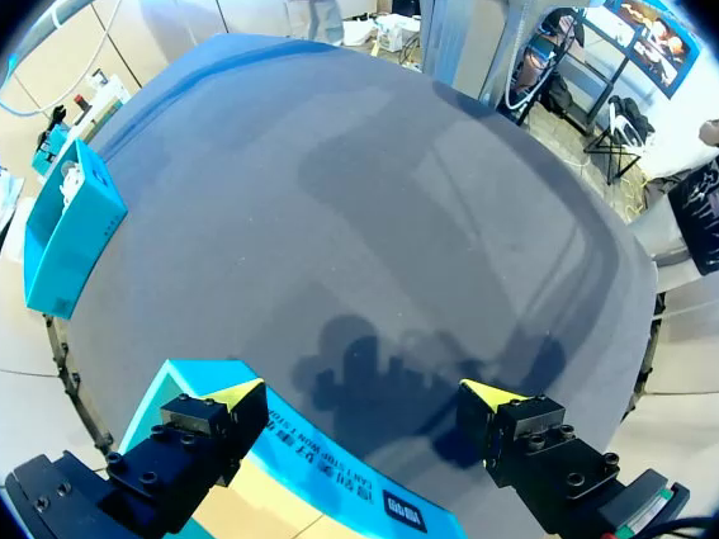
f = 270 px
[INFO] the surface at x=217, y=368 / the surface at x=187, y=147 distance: 0.455 m
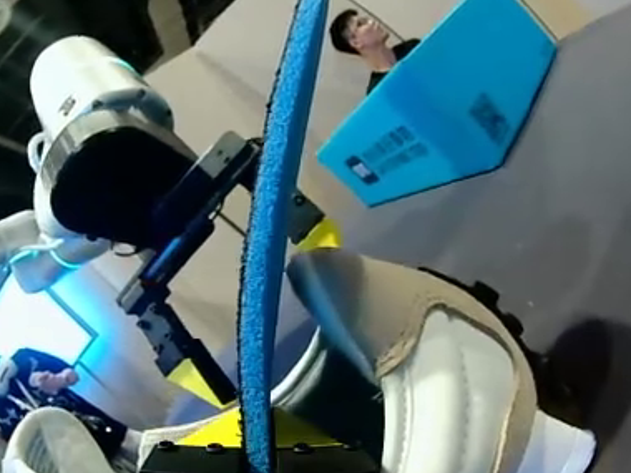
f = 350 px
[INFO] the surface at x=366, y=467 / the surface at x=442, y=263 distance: 0.244 m
